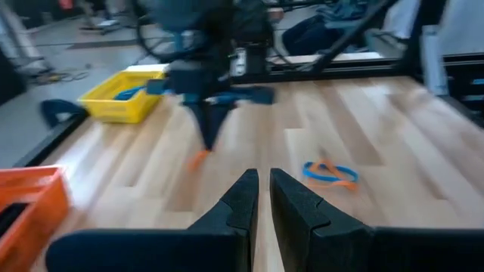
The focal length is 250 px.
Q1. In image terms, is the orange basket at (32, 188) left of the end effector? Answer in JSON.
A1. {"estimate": true}

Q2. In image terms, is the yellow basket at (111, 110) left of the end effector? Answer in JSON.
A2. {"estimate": true}

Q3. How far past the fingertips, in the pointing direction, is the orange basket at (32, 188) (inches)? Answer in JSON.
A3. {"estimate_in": 6.9}

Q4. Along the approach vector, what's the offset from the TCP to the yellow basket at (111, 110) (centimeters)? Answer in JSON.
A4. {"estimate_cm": 35.9}

